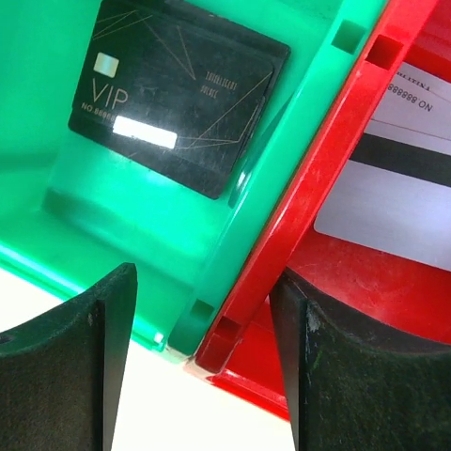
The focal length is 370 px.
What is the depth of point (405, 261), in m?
0.180
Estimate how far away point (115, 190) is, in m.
0.201
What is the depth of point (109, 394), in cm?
10.6
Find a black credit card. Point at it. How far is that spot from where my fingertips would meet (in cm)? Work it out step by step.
Where the fingertips would meet: at (201, 269), depth ~ 15.0 cm
Black credit card: at (178, 80), depth ~ 17.6 cm
Forward = object depth - fingertip depth = 17.6 - 15.0 = 2.6 cm
Right of the fingertips ~ -1.2 cm
Down from the fingertips ~ -8.8 cm
Straight-line distance = sqrt(forward**2 + right**2 + down**2) = sqrt(2.6**2 + (-1.2)**2 + (-8.8)**2) = 9.3 cm
